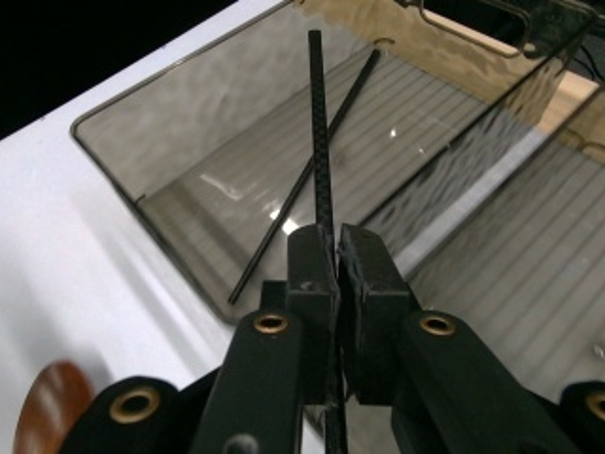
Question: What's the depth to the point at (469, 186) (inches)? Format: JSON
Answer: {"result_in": 10.4}

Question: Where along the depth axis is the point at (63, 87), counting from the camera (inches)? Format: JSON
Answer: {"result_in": 14.5}

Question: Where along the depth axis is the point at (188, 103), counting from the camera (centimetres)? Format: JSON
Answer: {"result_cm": 26.2}

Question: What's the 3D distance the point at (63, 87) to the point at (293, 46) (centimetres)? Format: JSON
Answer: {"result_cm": 22.6}

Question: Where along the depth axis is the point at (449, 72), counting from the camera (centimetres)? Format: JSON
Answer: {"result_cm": 32.0}

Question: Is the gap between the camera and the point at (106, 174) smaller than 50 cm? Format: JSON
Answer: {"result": true}

